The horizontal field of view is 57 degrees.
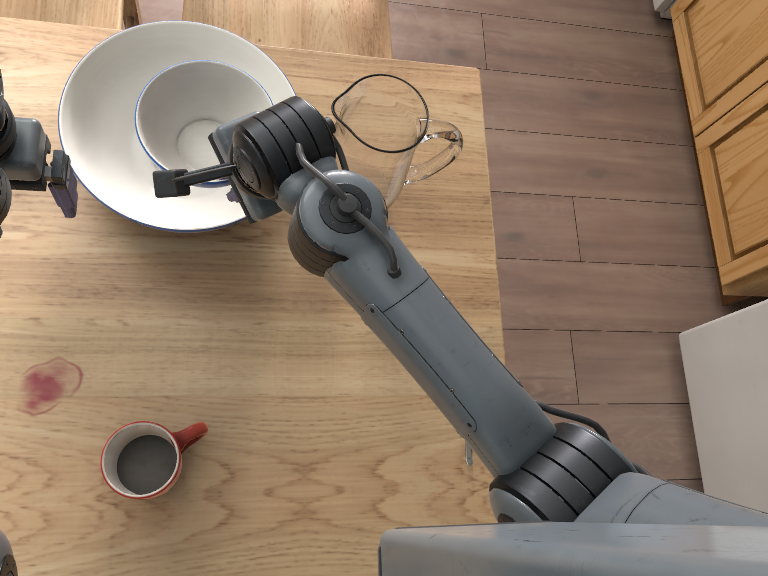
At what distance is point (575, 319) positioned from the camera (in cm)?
187.0

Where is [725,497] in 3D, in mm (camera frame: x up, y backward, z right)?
(-495, -1683, 807)

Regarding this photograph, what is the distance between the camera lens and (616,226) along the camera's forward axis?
6.518ft

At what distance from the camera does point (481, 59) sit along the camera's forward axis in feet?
6.732

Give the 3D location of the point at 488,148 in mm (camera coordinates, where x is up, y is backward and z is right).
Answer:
(385, -1967, 289)

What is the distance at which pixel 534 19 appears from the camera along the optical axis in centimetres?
214.1

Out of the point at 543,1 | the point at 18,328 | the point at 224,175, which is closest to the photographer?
the point at 224,175

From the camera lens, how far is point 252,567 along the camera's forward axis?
0.826 m

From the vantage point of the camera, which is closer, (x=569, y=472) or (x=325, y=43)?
(x=569, y=472)

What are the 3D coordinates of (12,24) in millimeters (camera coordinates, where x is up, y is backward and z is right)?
(354, -957, -500)

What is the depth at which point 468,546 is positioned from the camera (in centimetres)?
14.0

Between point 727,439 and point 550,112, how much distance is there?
3.270 feet

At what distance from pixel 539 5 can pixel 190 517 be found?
188.0cm

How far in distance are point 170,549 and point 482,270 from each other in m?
0.538

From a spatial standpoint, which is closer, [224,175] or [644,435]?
[224,175]

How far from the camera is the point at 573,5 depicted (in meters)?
2.193

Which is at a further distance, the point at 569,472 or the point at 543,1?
the point at 543,1

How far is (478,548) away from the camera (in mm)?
134

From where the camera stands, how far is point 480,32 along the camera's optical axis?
81.90 inches

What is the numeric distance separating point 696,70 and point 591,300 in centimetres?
72.6

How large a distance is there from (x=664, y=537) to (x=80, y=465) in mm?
821

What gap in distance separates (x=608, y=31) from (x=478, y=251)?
149.8 cm

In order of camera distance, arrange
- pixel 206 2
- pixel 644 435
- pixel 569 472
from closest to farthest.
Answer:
1. pixel 569 472
2. pixel 206 2
3. pixel 644 435
